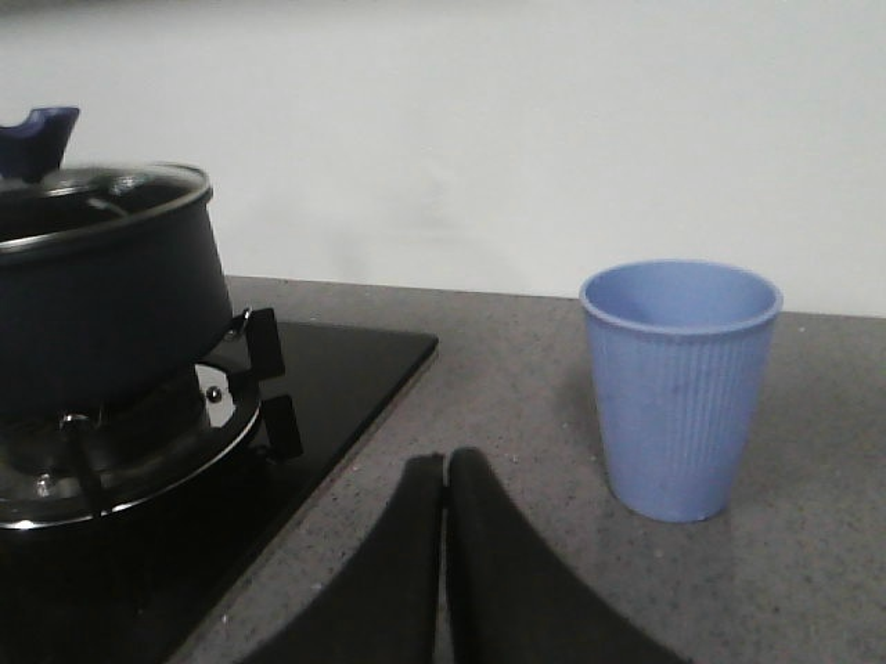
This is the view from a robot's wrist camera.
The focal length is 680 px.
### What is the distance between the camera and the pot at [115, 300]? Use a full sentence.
The range from the camera to the pot at [115, 300] is 32.1 centimeters.

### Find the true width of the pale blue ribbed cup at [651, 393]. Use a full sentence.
For the pale blue ribbed cup at [651, 393], the width is 6.8 centimeters.

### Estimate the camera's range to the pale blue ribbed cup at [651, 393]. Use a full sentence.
The pale blue ribbed cup at [651, 393] sits 27.6 centimeters from the camera.

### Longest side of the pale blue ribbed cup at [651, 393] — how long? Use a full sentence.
Tip to tip, the pale blue ribbed cup at [651, 393] measures about 11.9 centimeters.

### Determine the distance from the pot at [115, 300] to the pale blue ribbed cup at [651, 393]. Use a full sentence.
The distance from the pot at [115, 300] to the pale blue ribbed cup at [651, 393] is 24.6 centimeters.

